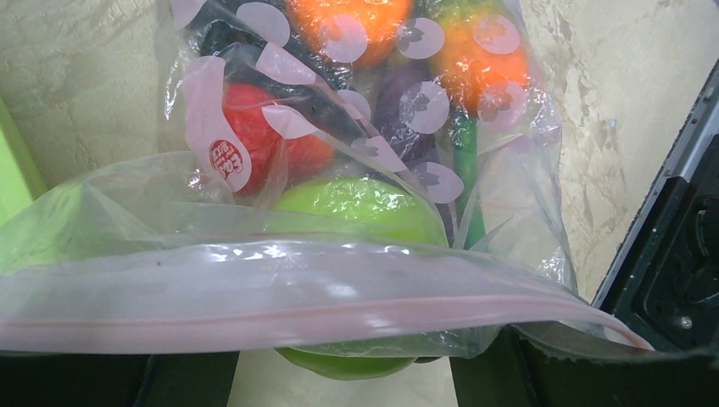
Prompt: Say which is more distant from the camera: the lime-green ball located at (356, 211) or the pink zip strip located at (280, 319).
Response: the lime-green ball

